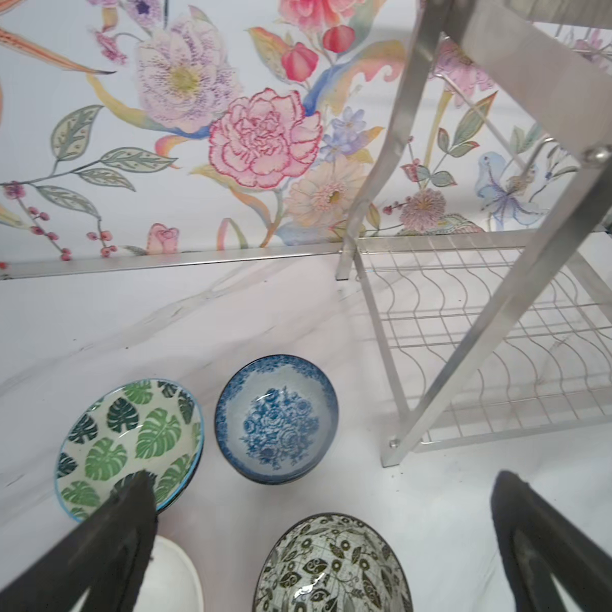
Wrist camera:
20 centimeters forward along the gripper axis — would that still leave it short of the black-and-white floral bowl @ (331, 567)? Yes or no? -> no
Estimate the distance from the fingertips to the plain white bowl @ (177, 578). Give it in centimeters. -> About 29.0 centimeters.
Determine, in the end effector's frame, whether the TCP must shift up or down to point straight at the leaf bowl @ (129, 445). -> In the gripper frame, the vertical direction toward the leaf bowl @ (129, 445) is down.
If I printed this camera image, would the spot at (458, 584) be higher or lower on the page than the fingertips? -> In the camera image, the spot at (458, 584) appears lower than the fingertips.
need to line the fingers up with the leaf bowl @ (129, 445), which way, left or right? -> Confirmed: left.
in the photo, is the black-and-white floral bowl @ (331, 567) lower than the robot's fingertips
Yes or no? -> Yes.
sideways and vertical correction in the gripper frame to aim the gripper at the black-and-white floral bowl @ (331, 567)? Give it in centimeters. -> Shift 0.5 centimeters to the right and 24.1 centimeters down.
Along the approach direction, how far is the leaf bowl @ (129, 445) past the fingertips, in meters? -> Roughly 0.180 meters.
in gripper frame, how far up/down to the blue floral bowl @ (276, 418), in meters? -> The TCP, moving up or down in the gripper frame to center on the blue floral bowl @ (276, 418), needs to go 0.187 meters down.
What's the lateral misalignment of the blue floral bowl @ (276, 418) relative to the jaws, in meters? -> About 0.053 meters to the left.
